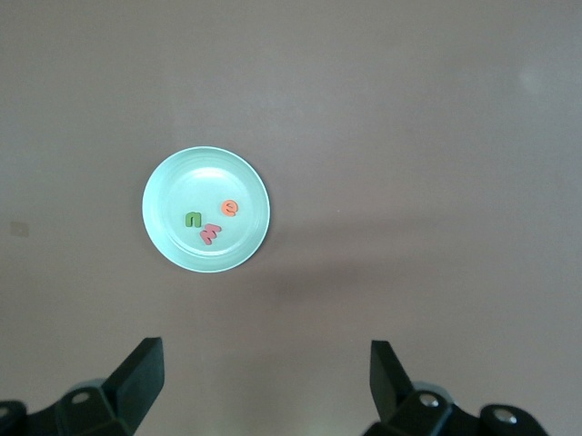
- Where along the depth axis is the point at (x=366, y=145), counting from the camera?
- 21.8 in
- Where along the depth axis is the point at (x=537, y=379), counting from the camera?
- 24.0 in
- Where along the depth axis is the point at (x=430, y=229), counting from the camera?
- 22.6 in
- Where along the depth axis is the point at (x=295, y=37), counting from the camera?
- 20.9 in
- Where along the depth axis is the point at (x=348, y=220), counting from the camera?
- 22.6 in
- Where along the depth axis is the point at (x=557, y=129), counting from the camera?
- 21.6 in
